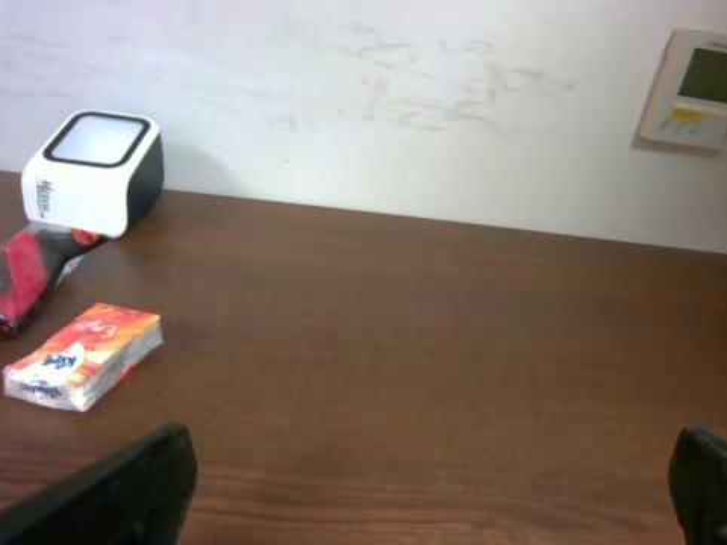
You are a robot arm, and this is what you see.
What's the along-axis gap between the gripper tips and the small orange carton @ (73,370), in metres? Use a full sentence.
Moving straight along its axis, the tool tip reaches the level of the small orange carton @ (73,370) after 0.162 m.

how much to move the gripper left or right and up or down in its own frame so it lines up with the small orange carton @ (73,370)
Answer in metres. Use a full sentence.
In gripper coordinates, pointing the fingers straight at the small orange carton @ (73,370) calls for a shift of 0.210 m to the left and 0.100 m down.

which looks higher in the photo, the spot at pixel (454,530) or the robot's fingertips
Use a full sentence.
The robot's fingertips are higher in the photo.

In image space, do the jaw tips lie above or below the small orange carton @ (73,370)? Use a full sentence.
The jaw tips appear below the small orange carton @ (73,370) in the image.

